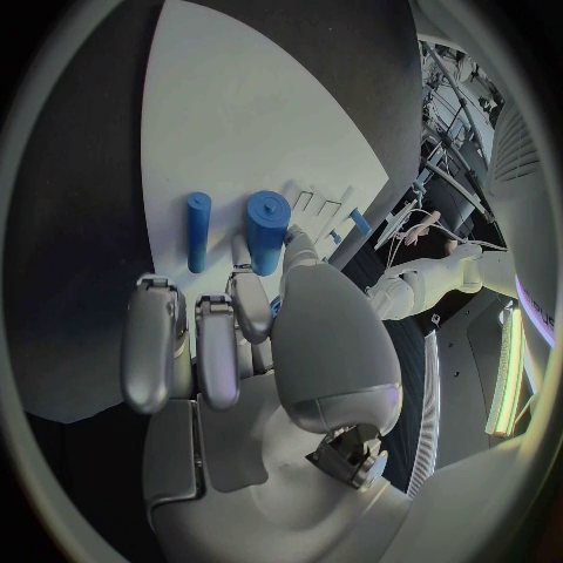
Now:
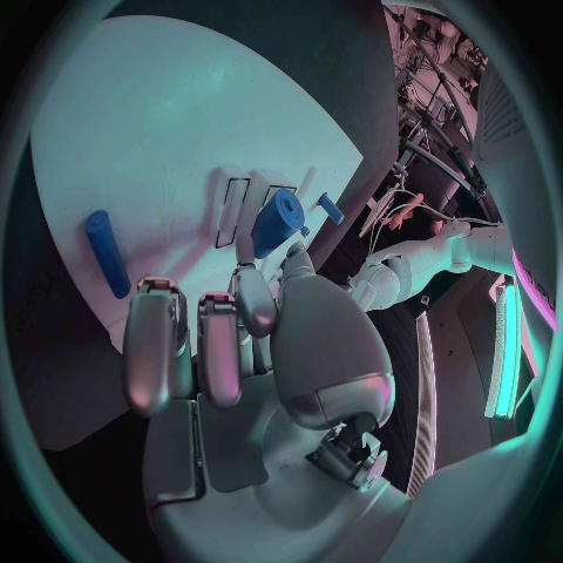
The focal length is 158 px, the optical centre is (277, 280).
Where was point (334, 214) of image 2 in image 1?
[363, 226]
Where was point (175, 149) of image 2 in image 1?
[269, 159]
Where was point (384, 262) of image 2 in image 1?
[401, 276]
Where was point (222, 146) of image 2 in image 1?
[298, 163]
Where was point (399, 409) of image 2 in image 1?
[402, 425]
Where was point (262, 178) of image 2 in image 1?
[320, 193]
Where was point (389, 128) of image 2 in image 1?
[413, 152]
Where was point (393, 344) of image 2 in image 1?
[401, 359]
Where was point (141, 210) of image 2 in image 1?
[232, 201]
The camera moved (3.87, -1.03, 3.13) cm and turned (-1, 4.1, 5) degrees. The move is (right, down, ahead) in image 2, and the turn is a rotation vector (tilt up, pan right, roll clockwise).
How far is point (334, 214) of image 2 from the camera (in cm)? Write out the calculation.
Same point in image 1: (363, 226)
Lens distortion: too large to triangulate
Depth: about 21.4 cm
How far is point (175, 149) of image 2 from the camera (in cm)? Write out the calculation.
Same point in image 1: (269, 159)
Lens distortion: too large to triangulate
Depth: about 6.6 cm
